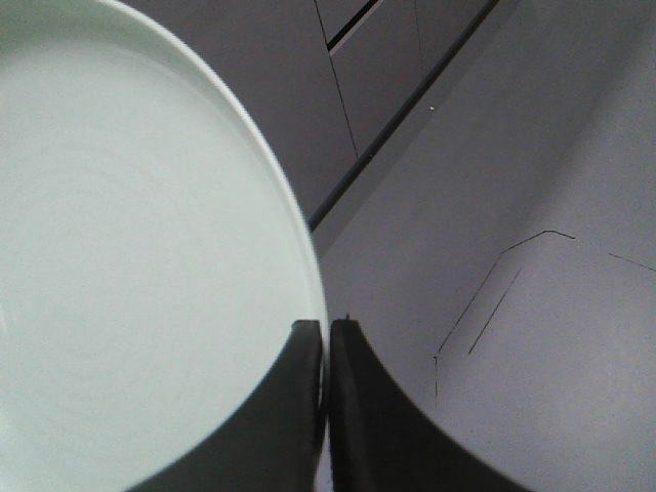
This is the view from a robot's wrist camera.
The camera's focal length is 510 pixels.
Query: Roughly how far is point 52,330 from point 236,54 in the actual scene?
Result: They're about 912 mm apart.
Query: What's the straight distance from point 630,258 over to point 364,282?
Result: Best guess: 633 mm.
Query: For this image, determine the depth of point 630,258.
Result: Close to 1197 mm.
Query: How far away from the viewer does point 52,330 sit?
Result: Around 170 mm.
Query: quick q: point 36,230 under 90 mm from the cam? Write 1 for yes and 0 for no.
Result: 0
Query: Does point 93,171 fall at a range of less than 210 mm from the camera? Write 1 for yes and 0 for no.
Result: 1
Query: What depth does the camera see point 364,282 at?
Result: 1348 mm from the camera.
